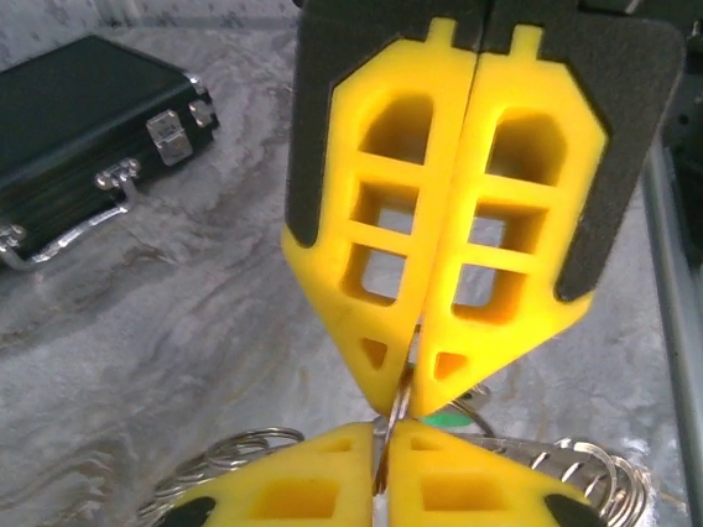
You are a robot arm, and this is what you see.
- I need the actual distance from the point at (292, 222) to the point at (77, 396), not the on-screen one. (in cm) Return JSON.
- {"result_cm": 27.8}
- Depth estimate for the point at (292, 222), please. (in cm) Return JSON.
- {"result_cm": 7.9}
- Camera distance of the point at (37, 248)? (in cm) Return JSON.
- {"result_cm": 36.9}
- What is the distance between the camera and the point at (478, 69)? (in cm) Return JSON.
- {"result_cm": 6.6}
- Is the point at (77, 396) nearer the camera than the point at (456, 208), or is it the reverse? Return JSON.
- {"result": "point at (456, 208)"}
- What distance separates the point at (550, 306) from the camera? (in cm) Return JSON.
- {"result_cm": 7.5}
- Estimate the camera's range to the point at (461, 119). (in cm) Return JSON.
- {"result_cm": 6.9}
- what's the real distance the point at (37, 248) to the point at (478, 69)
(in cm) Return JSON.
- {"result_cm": 39.4}
